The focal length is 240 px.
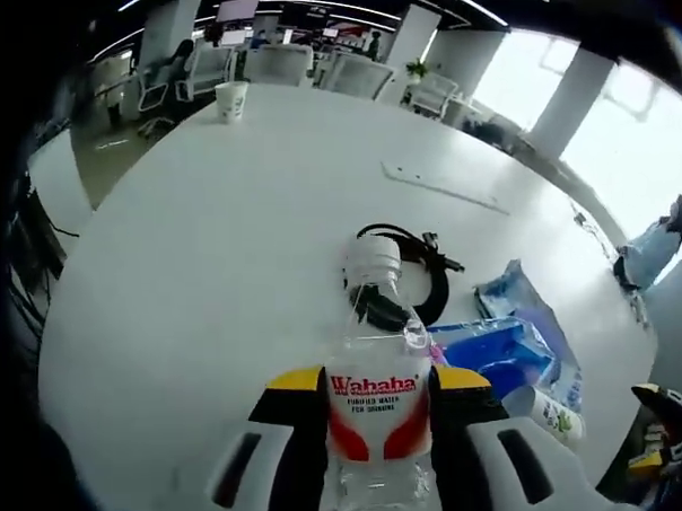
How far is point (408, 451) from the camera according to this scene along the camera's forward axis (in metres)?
0.076

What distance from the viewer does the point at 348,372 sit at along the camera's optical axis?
0.086m

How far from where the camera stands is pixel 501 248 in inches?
12.53

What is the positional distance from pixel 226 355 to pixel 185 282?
0.079 meters

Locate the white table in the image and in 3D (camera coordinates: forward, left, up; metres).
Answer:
(201, 260), at (0.200, 0.134, -0.003)

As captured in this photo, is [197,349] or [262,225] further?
[262,225]

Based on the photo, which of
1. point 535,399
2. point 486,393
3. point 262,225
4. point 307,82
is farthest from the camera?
point 307,82

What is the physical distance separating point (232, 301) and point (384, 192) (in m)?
0.248

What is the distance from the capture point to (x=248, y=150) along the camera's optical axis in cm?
33.9

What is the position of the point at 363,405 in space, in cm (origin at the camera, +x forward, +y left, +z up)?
(8.2, -0.7, -6.0)

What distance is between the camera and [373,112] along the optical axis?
2.051 ft

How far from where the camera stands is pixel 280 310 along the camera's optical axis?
18.8 centimetres

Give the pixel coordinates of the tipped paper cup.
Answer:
[548,413]

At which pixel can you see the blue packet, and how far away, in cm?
(497, 350), 17.0 cm

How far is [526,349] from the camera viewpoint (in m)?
0.158

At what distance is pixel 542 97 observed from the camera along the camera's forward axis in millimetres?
1734

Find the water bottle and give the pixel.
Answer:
[377, 372]

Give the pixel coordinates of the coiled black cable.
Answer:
(407,278)

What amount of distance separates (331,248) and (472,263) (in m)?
0.182

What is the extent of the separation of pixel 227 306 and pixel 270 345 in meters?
0.050

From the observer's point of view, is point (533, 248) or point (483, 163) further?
point (483, 163)

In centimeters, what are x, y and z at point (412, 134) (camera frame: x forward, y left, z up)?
(56.4, -18.3, 32.8)
